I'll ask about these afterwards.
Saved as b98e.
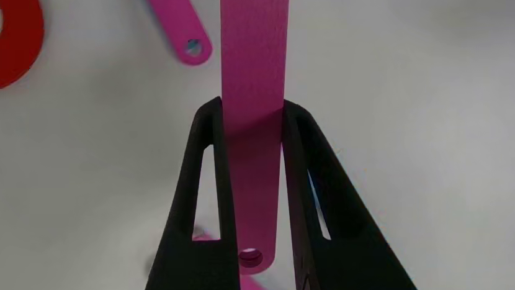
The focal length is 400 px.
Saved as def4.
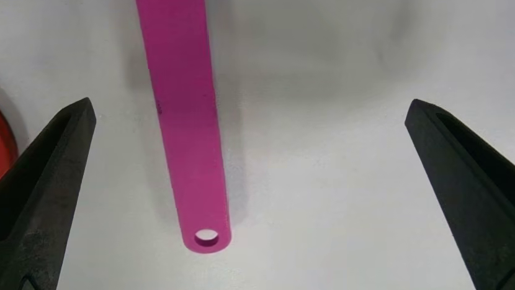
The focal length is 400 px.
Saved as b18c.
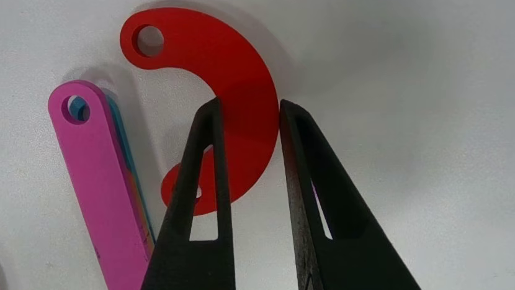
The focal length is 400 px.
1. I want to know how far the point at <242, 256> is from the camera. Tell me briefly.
Roughly 15.3 cm.
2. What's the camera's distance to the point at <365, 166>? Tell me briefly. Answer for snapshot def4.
Approximately 16.4 cm.
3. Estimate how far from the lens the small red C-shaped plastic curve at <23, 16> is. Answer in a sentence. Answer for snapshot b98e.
It's roughly 18.0 cm from the lens.
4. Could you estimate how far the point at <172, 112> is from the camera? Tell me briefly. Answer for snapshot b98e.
Around 21.4 cm.
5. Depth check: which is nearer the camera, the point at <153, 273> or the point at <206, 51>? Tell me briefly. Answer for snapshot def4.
The point at <206, 51>, it seems.
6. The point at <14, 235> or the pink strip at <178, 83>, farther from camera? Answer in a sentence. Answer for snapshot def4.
The pink strip at <178, 83> is the farther one.
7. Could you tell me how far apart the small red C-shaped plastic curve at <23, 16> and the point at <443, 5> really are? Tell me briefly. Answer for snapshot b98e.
26.4 cm or so.
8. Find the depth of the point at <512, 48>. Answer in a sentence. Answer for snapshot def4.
The depth is 14.4 cm.
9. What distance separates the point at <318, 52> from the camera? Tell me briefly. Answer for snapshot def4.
Maybe 13.6 cm.
